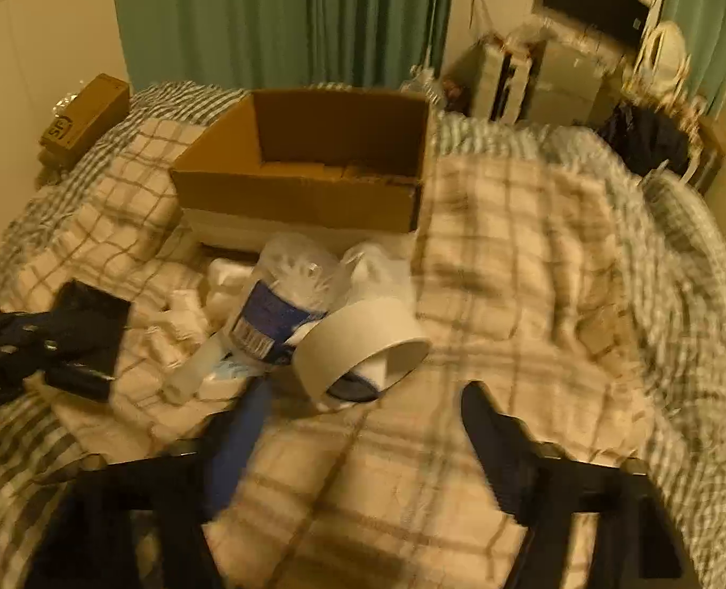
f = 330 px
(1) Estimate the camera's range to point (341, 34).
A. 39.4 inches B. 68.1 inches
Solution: B
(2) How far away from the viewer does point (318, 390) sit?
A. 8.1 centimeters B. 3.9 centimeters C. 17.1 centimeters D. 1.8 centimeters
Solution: C
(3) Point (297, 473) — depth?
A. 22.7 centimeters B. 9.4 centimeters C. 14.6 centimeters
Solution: C
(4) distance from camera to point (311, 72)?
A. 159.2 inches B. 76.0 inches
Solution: B
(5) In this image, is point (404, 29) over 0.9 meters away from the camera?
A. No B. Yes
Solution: B
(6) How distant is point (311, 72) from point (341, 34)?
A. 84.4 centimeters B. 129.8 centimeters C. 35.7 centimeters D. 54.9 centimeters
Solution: C
